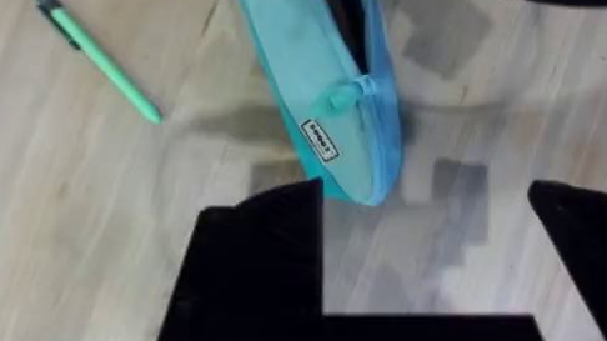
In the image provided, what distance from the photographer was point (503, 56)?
1.180 feet

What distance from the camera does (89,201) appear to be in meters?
0.361

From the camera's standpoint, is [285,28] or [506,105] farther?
[506,105]

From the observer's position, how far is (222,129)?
0.360 m

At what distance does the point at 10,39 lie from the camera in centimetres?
35.8

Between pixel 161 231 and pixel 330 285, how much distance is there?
0.138 m

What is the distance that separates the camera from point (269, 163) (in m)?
0.360

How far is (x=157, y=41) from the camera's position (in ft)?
1.176

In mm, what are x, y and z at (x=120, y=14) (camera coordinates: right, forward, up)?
(-142, 358, 122)

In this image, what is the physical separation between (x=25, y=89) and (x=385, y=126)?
0.278 metres

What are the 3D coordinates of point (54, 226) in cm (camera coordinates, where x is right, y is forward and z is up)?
(-19.1, 36.1, -4.3)

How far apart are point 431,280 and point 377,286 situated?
4.3 cm

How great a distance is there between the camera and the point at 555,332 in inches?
14.13

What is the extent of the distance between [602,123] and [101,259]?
0.414m

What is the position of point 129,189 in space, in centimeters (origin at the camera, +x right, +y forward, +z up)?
(-13.5, 36.1, -1.4)

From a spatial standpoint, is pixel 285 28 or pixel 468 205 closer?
pixel 285 28

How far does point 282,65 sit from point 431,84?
0.133 metres

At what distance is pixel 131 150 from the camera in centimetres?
36.0

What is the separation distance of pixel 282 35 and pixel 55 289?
0.857ft

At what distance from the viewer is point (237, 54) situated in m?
0.359
